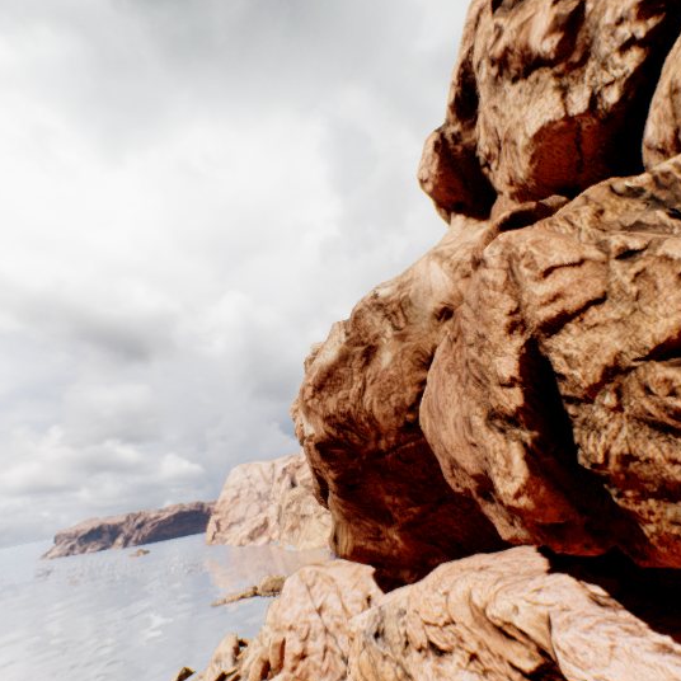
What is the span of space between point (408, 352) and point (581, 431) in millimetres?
10482

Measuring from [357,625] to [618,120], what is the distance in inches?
1089

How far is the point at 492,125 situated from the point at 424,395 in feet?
35.4

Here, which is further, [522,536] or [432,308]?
[432,308]

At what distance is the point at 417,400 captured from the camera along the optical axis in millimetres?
19233

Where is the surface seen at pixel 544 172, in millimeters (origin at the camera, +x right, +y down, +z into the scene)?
(6266, -5197, 12946)

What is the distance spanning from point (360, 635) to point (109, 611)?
74718 millimetres

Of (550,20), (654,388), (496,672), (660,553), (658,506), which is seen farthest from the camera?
(496,672)

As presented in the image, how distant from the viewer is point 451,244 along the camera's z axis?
60.8 ft

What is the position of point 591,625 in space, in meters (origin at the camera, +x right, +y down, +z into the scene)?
(6.56, 7.51, 11.02)

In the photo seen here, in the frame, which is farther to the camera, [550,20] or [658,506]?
[550,20]

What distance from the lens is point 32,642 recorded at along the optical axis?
62.4 m

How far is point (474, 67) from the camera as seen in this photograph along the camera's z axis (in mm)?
16850

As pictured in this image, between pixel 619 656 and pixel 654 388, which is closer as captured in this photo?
pixel 654 388

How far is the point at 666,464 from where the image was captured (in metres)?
7.71

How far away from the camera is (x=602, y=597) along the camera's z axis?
471 inches

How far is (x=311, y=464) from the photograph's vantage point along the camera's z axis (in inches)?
970

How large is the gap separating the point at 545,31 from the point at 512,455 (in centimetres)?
1159

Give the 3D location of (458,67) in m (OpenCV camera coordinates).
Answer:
(5.20, -12.18, 18.53)

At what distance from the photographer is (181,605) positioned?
2770 inches

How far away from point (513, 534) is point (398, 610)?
482 inches

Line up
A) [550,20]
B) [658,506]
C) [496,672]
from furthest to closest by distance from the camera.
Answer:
[496,672], [550,20], [658,506]

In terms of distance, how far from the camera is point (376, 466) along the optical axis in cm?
2152
